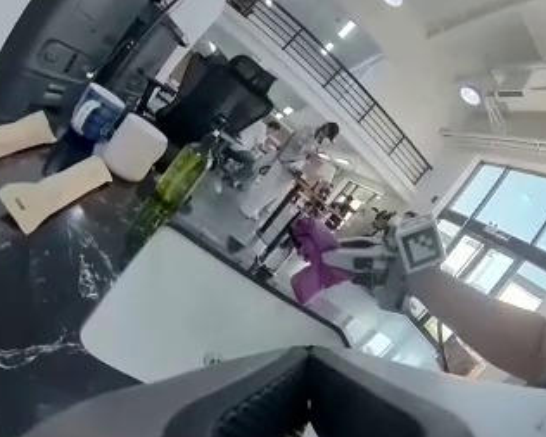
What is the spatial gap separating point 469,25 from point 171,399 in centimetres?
612.6

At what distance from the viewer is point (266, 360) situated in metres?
0.094

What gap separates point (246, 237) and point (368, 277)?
227.8cm

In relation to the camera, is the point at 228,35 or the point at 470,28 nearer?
the point at 470,28

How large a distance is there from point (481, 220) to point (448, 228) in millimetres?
722

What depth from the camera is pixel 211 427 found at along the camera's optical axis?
0.056 m

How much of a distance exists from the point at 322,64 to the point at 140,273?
6.085 meters

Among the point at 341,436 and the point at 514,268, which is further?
the point at 514,268

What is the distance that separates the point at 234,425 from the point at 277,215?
9.666 feet

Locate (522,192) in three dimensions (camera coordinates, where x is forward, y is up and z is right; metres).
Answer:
(3.631, 0.502, 4.687)

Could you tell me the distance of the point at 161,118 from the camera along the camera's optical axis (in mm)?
1651

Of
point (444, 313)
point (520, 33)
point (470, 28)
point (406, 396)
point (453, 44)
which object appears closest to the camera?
point (406, 396)

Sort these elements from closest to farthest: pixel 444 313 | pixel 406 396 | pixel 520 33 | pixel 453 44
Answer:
pixel 406 396
pixel 444 313
pixel 520 33
pixel 453 44

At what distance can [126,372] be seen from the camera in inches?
6.81

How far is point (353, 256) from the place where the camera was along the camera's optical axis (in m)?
0.390

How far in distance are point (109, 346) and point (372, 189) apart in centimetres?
640.0

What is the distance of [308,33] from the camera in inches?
189.31

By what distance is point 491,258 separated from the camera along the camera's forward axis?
3.655m

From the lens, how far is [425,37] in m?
4.275

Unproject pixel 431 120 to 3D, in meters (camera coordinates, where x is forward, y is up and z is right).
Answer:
(5.274, 2.370, 3.696)

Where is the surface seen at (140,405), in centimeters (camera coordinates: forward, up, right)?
(6.2, -5.3, -3.9)

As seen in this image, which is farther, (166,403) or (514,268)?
(514,268)

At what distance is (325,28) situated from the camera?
477.5 cm
